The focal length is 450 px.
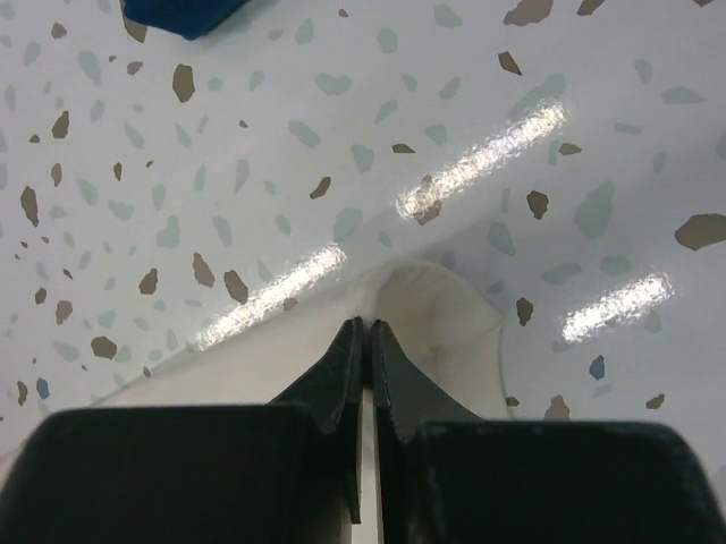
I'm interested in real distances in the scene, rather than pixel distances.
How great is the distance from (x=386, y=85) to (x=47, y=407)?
316 mm

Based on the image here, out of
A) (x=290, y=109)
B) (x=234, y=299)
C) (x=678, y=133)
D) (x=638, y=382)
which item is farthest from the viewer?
(x=234, y=299)

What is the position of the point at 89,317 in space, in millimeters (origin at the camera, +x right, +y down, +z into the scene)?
(-183, 25, 285)

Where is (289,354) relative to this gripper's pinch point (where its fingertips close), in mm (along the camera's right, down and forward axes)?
(-44, 24, 98)

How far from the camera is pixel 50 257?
0.938ft

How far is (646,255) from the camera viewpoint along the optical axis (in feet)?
0.61

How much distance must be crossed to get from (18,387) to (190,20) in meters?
0.28

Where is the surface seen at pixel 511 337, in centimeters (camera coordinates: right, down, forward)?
(6.5, 2.7, 20.9)

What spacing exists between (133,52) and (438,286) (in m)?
0.21

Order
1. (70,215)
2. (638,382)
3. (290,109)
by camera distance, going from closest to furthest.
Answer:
(638,382) → (290,109) → (70,215)

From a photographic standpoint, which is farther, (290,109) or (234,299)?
(234,299)

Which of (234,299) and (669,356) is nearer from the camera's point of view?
(669,356)

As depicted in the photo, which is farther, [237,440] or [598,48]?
[598,48]

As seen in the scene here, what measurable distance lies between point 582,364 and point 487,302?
5.1 centimetres

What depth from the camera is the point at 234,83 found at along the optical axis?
227 mm

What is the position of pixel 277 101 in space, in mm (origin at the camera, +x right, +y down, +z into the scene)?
(-47, -89, 222)

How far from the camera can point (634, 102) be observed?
0.18 meters

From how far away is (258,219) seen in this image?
0.24m

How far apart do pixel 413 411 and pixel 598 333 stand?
153 mm

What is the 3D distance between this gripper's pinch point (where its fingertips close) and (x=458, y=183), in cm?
9.2

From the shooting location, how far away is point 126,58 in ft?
0.80

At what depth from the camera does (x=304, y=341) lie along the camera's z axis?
0.24 meters

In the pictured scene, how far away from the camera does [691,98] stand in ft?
0.57

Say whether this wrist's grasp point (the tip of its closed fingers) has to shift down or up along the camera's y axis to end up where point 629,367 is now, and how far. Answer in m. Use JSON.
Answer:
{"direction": "down", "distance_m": 0.022}

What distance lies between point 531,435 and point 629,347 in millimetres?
193

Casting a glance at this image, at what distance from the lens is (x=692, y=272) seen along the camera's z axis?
18.3 cm

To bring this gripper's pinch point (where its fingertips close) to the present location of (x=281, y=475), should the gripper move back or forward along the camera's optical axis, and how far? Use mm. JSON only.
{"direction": "back", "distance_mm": 115}
